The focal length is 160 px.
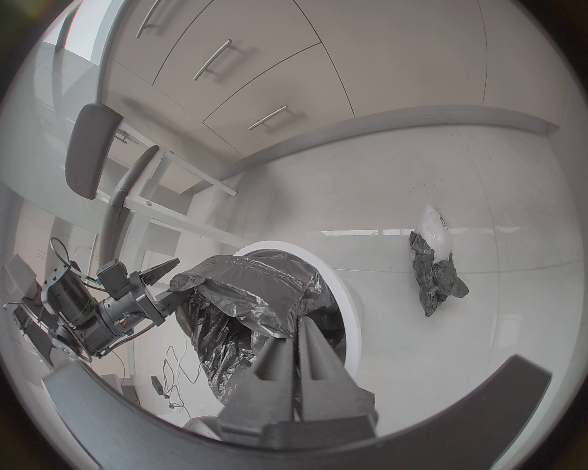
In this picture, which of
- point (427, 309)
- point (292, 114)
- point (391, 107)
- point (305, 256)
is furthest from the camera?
point (292, 114)

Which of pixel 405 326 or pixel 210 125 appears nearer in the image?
pixel 405 326

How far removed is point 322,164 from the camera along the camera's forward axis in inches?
20.69

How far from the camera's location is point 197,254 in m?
0.799

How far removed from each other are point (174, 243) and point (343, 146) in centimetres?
124.2

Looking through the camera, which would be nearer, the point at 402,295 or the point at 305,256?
the point at 305,256

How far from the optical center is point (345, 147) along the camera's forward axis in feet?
1.627

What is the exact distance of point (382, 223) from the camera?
1.189 feet

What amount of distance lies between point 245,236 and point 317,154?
1.395ft

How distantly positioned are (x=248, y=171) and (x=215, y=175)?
0.189 meters

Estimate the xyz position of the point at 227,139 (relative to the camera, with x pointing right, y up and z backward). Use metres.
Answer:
(-0.255, 0.365, -0.515)

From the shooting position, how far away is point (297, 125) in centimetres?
43.5

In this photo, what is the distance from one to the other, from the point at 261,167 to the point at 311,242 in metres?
0.492

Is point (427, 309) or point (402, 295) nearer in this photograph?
point (427, 309)

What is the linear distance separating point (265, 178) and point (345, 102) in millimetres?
440

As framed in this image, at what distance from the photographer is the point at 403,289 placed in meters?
0.296

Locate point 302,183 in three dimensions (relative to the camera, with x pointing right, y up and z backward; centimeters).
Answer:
(2.8, 18.5, -54.7)

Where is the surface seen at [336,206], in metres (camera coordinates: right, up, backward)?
(0.121, 0.084, -0.448)

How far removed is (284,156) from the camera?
651 mm

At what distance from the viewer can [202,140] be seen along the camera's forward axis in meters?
0.525

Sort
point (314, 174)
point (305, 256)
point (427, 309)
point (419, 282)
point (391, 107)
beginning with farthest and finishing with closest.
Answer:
point (314, 174) → point (391, 107) → point (419, 282) → point (427, 309) → point (305, 256)

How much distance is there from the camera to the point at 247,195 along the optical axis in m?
0.702

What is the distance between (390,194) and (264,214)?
432 millimetres
